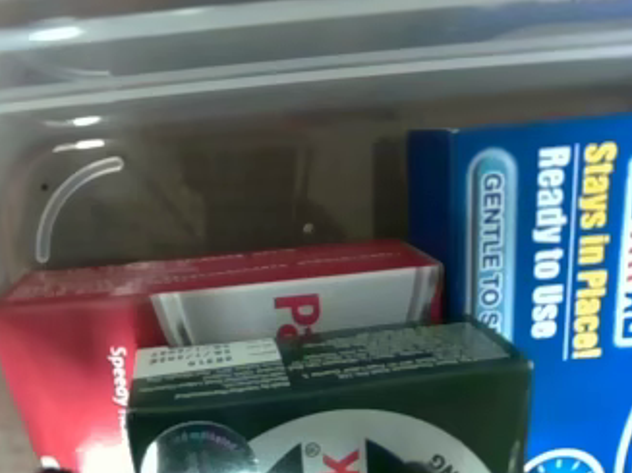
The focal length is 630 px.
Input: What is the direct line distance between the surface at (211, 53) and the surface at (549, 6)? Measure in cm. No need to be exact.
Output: 8
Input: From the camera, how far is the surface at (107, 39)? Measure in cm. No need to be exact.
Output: 14
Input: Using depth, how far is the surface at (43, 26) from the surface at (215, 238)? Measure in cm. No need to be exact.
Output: 6
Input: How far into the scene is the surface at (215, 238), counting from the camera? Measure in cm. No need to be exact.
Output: 15
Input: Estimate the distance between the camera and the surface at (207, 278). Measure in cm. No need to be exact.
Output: 12
